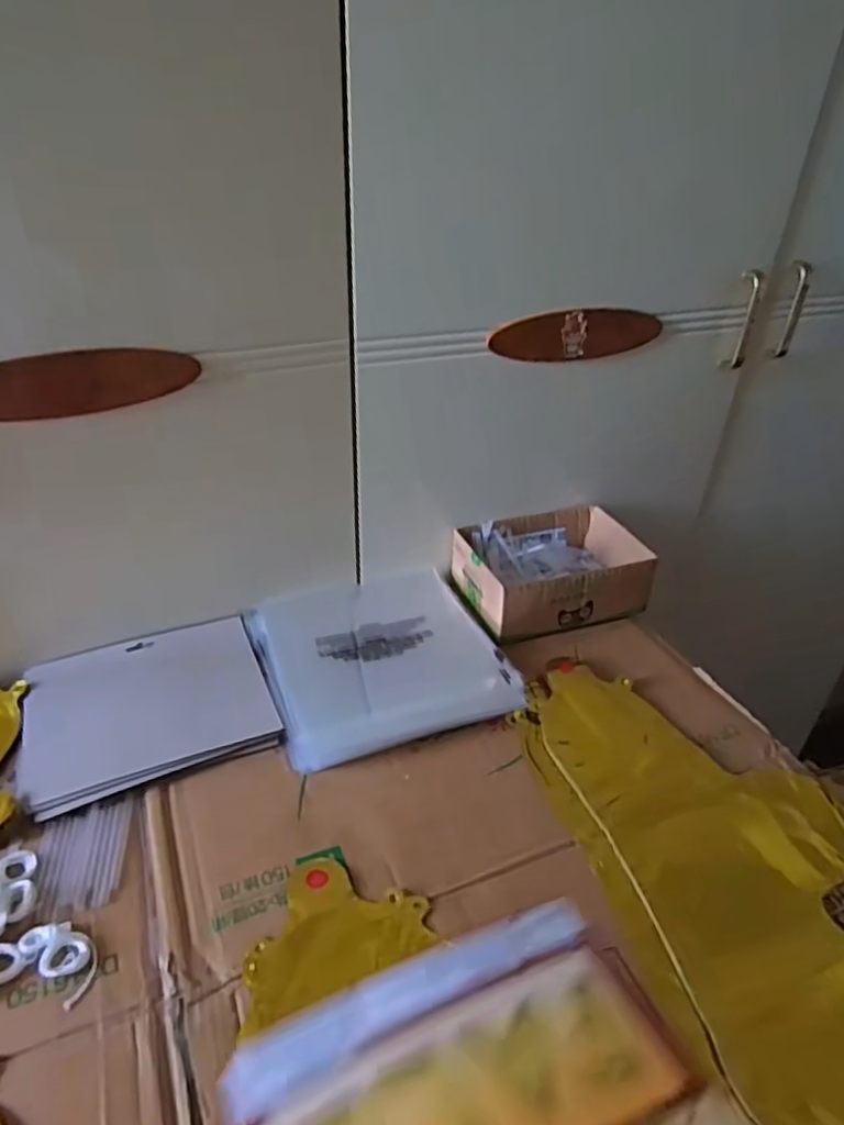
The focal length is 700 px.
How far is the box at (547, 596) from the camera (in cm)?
75.3
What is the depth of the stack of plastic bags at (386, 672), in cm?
67.9
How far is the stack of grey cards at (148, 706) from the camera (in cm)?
60.8
